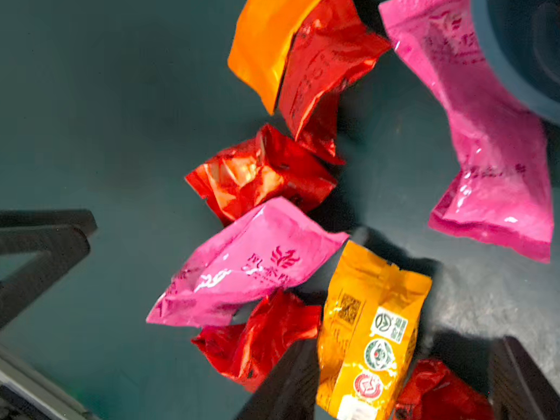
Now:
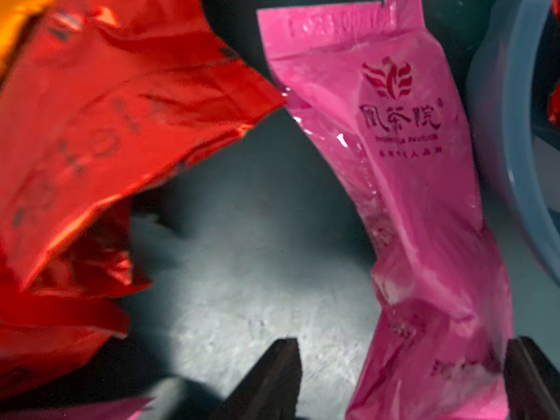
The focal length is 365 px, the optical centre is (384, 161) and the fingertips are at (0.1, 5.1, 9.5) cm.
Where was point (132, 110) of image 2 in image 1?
[326, 58]
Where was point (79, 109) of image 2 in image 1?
[309, 62]
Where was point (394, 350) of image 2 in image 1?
[456, 179]
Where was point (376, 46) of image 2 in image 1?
[444, 6]
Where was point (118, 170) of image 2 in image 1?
[322, 82]
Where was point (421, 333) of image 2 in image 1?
[467, 158]
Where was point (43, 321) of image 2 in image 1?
[304, 172]
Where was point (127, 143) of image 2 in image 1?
[325, 71]
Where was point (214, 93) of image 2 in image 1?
[358, 47]
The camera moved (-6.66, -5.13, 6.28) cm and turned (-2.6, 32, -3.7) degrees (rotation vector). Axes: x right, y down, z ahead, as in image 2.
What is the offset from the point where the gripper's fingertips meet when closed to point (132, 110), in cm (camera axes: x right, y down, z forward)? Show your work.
Match in image 1: (326, 58)
Lens distortion: small, but non-square pixels can throw off triangulation
Depth by eye ≈ 8.5 cm
Right of the camera = (x − centre x) × depth ÷ focal length = (132 − 384) × 8.5 ÷ 365 = -5.9 cm
Down from the camera = (y − centre y) × depth ÷ focal length = (110 − 161) × 8.5 ÷ 365 = -1.2 cm
From the fingertips = (right, down, depth) − fingertips = (-5.9, -1.2, 8.5) − (0.1, 5.1, 9.5) = (-6.0, -6.3, -1.0) cm
Is that point where the fingertips would close? no
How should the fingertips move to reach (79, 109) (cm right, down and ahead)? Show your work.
Match in image 1: (309, 62)
Lens distortion: small, but non-square pixels can throw off triangulation
Depth by eye ≈ 8.6 cm
Right of the camera = (x − centre x) × depth ÷ focal length = (79 − 384) × 8.6 ÷ 365 = -7.2 cm
Down from the camera = (y − centre y) × depth ÷ focal length = (109 − 161) × 8.6 ÷ 365 = -1.2 cm
From the fingertips = (right, down, depth) − fingertips = (-7.2, -1.2, 8.6) − (0.1, 5.1, 9.5) = (-7.3, -6.3, -0.9) cm
Is that point where the fingertips would close? no
